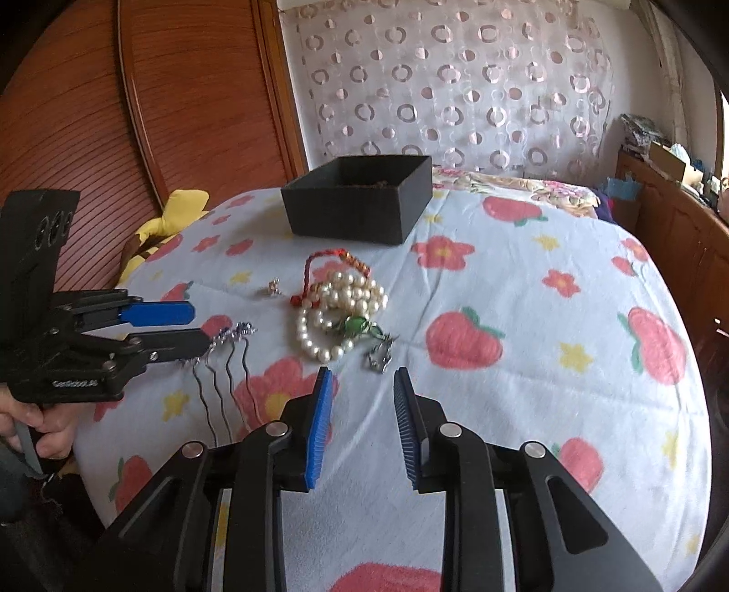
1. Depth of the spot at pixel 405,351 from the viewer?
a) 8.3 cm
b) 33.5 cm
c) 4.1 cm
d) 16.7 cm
d
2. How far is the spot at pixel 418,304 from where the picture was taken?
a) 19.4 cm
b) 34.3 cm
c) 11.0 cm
a
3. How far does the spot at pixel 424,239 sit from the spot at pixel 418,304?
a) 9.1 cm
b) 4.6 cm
a
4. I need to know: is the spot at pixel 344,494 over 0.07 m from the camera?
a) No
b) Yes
b
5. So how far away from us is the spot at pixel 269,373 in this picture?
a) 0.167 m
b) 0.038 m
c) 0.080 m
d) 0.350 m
a
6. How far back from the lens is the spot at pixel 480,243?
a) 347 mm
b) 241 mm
b
